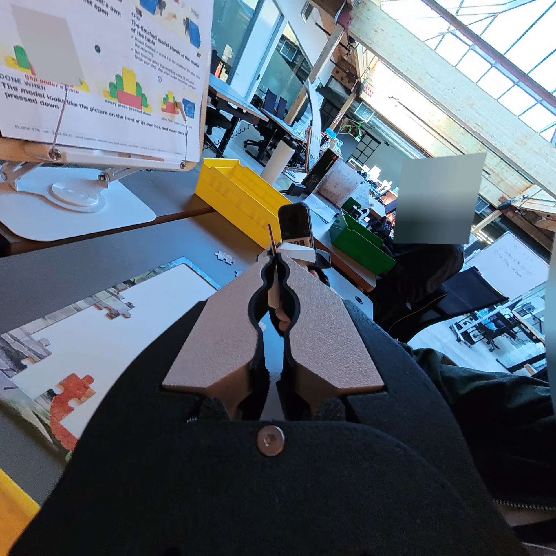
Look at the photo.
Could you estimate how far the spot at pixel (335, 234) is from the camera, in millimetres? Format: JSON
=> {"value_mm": 1036}
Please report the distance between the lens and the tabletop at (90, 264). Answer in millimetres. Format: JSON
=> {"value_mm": 341}
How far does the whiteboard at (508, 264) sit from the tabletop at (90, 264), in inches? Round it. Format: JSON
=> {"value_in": 177}
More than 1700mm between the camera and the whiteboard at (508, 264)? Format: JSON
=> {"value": true}
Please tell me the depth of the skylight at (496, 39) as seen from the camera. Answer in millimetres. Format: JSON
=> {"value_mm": 4378}
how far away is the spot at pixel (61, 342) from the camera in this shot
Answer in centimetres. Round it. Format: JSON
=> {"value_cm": 26}
